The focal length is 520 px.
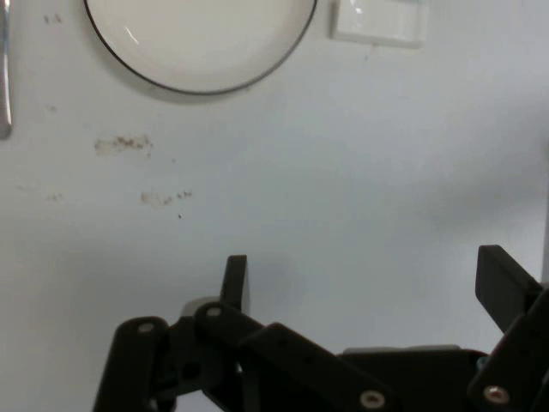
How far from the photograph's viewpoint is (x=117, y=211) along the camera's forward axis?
17.01 inches

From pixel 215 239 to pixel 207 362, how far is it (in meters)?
0.307

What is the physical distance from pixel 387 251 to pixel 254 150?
5.54 inches

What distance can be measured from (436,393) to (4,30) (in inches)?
17.75

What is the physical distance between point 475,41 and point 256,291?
0.280m

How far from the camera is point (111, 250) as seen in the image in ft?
1.420

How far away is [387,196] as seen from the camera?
43.9 centimetres

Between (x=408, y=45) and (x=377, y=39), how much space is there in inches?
1.12

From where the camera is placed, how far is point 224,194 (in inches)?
17.08

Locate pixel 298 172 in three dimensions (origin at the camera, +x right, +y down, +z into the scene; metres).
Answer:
(0.019, -0.027, 0.436)

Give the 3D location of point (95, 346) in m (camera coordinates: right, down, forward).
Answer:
(-0.149, 0.117, 0.435)

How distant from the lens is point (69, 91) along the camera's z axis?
429mm

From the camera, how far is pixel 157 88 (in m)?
0.430

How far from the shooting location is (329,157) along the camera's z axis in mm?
437

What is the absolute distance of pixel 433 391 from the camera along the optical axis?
0.101 m

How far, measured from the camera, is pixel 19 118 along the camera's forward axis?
42.9 cm

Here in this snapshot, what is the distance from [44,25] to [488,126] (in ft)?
1.241

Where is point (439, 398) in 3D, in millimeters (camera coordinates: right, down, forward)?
(31, 37, 99)
